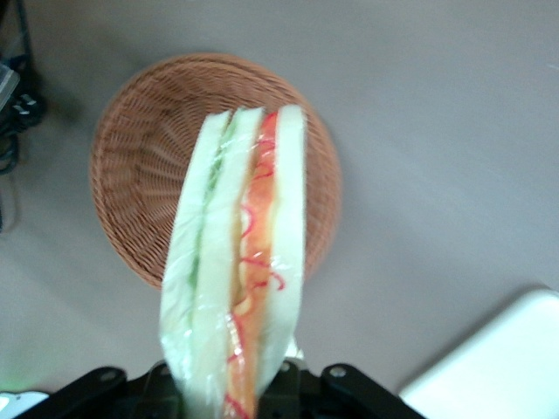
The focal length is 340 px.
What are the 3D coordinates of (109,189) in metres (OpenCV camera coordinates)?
(-0.211, -0.029, 0.413)

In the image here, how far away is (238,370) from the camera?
97mm

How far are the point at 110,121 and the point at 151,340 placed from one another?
32.8 centimetres

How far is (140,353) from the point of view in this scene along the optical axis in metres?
0.526

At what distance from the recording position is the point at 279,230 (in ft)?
0.380

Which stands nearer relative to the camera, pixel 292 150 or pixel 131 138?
pixel 292 150

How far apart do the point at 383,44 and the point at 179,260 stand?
0.353 m

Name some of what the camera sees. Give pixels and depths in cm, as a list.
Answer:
- basket [132, 167]: 42.5 cm
- sandwich [238, 263]: 10.9 cm
- tray [498, 367]: 44.3 cm

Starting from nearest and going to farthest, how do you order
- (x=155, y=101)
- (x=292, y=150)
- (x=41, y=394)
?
1. (x=292, y=150)
2. (x=155, y=101)
3. (x=41, y=394)

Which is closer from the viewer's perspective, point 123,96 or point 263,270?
point 263,270

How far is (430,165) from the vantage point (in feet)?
1.287

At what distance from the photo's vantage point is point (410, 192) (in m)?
0.403

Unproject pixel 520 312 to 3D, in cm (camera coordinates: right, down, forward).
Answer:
(29.6, 12.2, 41.8)

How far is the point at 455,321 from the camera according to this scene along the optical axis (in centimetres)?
43.9

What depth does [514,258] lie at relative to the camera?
1.337 feet

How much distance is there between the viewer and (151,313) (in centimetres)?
50.3

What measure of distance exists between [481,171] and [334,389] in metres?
0.369

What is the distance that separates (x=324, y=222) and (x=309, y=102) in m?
0.140
